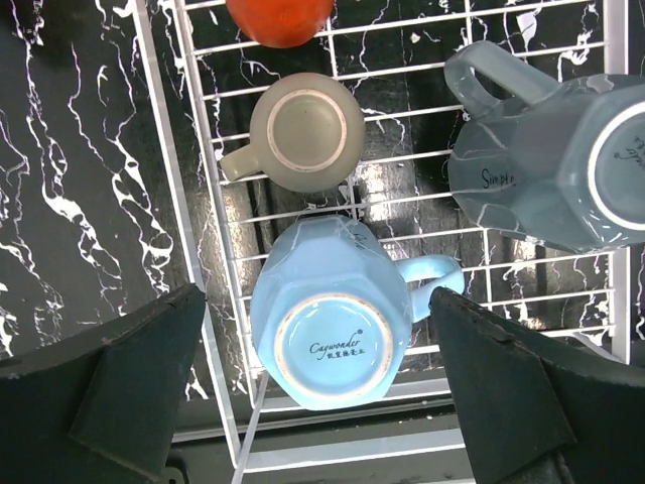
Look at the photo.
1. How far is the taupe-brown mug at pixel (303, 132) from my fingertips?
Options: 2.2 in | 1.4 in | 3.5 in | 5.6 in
3.5 in
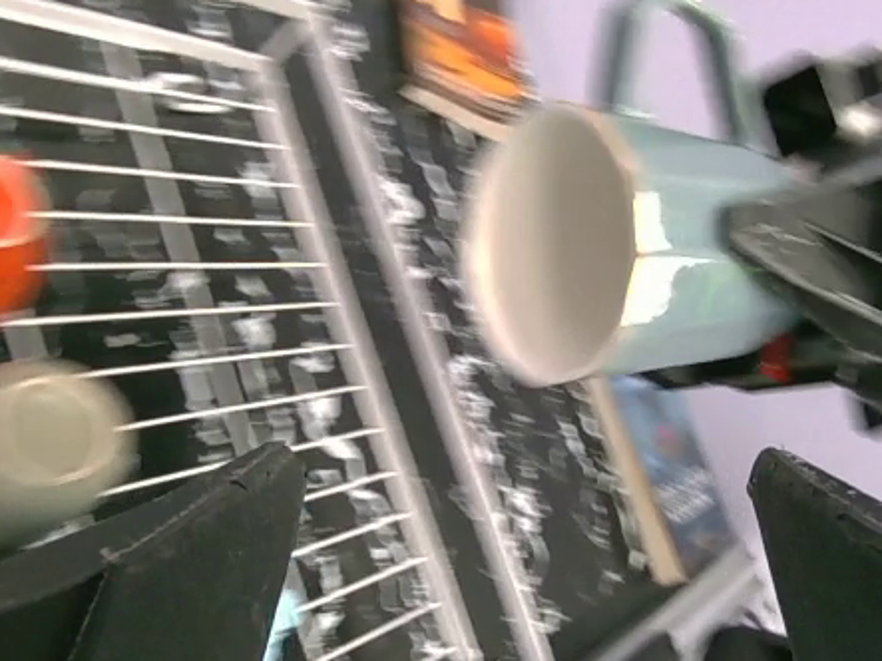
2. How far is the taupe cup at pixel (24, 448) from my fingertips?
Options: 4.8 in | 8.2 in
8.2 in
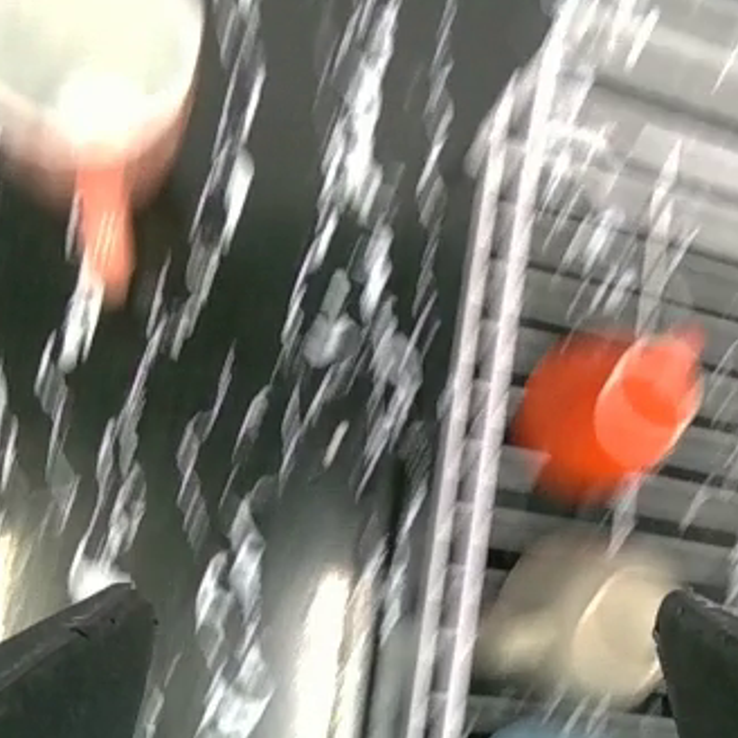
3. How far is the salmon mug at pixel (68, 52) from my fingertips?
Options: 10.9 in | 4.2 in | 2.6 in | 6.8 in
10.9 in
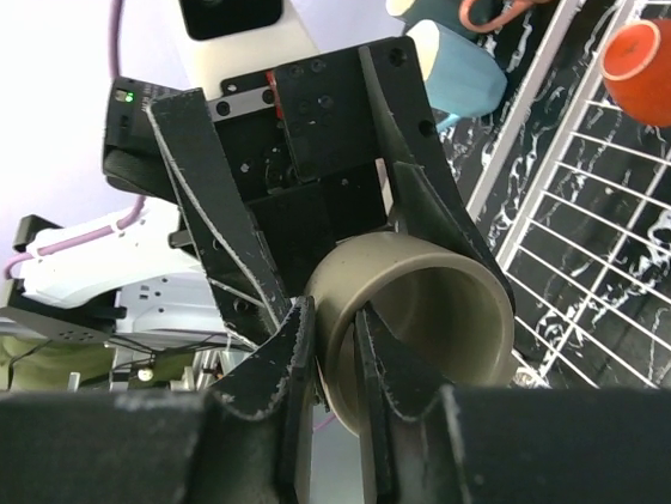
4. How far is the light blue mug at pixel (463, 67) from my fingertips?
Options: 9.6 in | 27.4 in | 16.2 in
16.2 in
